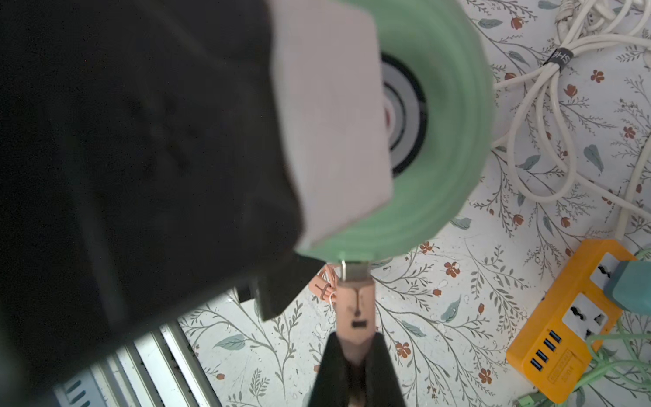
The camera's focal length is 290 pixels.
- Estimate how far from the lens the teal adapter at x=641, y=290 is. Report lengths in cm. Answer in JSON.
- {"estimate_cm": 23}
- Tell me: the orange power strip at x=571, y=322 or the spot at x=503, y=2, which is nearer the camera? Answer in JSON.
- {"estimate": "orange power strip at x=571, y=322"}
- Camera distance of the spot at x=514, y=45? Report lengths in cm. Answer in JSON.
- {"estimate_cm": 34}
- Does the spot at x=339, y=348 fall at a range of less than 19 centimeters from the camera? Answer in JSON.
- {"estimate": true}
- what is the distance from camera to the spot at x=608, y=42 minus the distance to the spot at x=620, y=281
Report lengths in cm. Answer in JSON.
- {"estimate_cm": 4}
